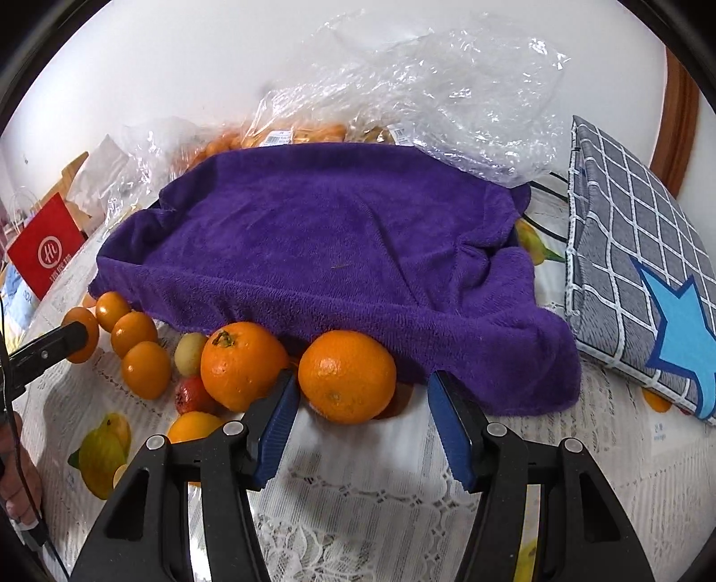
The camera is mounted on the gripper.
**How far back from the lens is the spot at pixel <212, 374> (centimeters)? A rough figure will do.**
Around 10 centimeters.

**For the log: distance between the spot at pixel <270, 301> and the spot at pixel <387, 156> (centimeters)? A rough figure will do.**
Best guess: 20 centimeters.

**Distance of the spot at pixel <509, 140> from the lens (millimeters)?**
It's roughly 203 millimeters from the lens.

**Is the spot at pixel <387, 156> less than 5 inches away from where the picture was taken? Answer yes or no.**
no

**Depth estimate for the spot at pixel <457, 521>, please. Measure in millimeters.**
Close to 83 millimeters.

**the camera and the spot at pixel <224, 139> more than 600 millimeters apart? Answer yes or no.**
no

